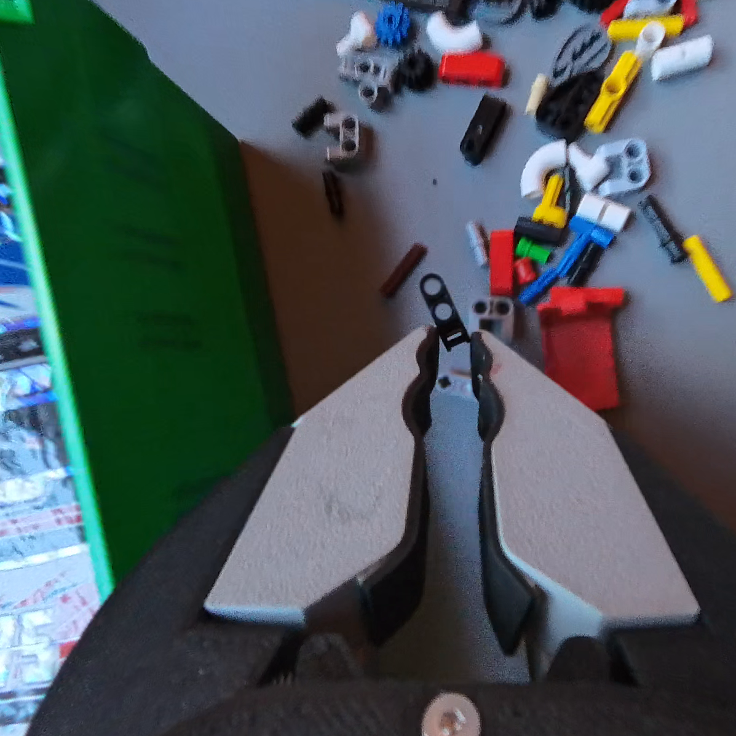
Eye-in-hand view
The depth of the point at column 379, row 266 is twenty centimetres.
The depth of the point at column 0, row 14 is twelve centimetres.
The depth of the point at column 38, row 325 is nineteen centimetres.
